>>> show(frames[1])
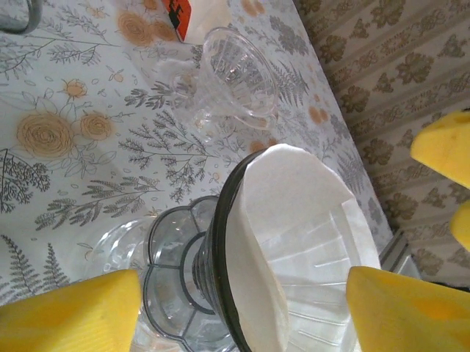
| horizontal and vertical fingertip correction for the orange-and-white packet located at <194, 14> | 54 mm to the left; 99 mm up. |
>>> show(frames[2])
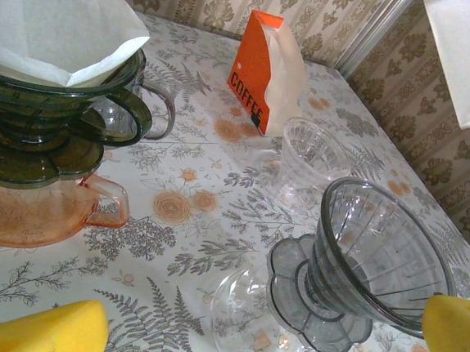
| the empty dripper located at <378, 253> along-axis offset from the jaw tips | 126 mm. |
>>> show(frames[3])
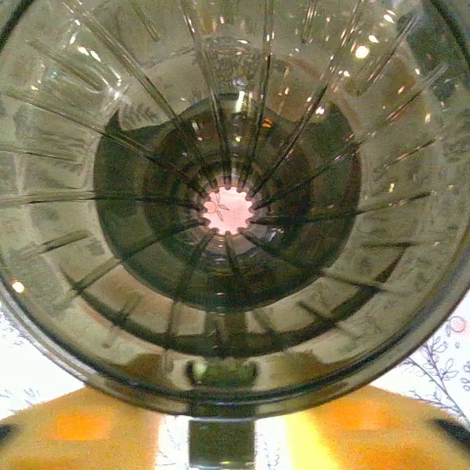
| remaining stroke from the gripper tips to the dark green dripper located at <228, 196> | 123 mm. |
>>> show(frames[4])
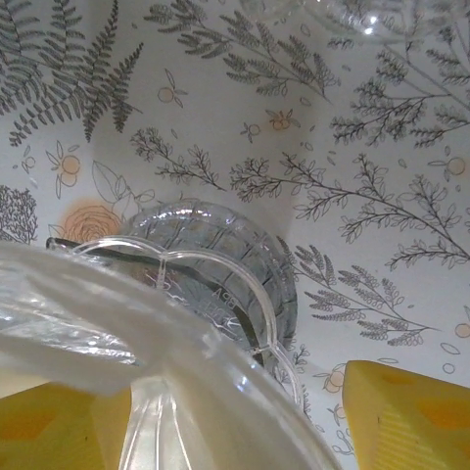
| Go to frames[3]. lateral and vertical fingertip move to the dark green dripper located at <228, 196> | 6 mm to the right; 4 mm up. |
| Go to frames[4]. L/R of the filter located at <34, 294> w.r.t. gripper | Left. |
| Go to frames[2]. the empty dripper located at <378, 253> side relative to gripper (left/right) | Right. |
